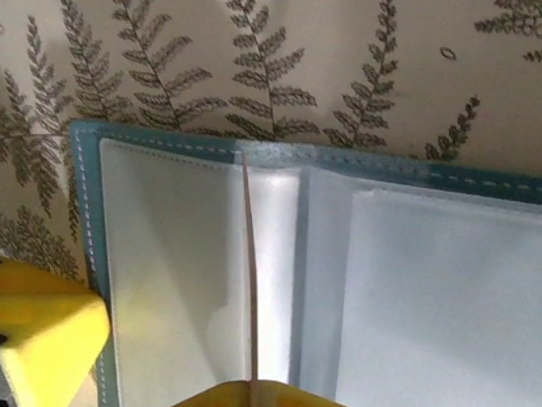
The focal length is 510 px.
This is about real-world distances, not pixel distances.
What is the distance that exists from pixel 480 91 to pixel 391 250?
0.036m

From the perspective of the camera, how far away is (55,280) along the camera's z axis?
0.158 m

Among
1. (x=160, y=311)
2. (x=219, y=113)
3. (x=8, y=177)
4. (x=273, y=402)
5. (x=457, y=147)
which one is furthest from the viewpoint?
(x=8, y=177)

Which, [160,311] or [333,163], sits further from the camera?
[160,311]

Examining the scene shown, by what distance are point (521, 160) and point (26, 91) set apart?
0.453 ft

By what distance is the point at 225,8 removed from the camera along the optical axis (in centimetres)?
11.8

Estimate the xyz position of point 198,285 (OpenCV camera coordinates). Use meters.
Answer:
(-0.019, 0.022, 0.135)

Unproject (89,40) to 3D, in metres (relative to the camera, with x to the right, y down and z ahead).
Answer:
(-0.050, -0.045, 0.139)

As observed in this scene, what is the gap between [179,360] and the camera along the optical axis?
14.6 centimetres

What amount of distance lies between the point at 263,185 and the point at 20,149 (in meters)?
0.093

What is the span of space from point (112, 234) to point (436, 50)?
0.100 metres

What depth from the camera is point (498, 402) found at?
0.106 metres

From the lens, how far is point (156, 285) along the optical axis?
0.472 feet

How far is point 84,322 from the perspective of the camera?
0.146 meters

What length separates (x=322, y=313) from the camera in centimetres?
12.3

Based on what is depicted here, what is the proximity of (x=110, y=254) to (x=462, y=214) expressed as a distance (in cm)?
9.9

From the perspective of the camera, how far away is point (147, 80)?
0.133 m

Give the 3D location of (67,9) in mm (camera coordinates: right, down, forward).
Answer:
(-56, -54, 140)

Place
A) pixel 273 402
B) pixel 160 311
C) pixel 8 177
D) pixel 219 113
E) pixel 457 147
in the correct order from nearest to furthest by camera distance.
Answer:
pixel 273 402 < pixel 457 147 < pixel 219 113 < pixel 160 311 < pixel 8 177

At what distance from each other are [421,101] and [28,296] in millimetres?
117

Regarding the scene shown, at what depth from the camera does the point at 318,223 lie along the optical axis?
0.118 metres

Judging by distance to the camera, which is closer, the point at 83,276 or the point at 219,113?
the point at 219,113
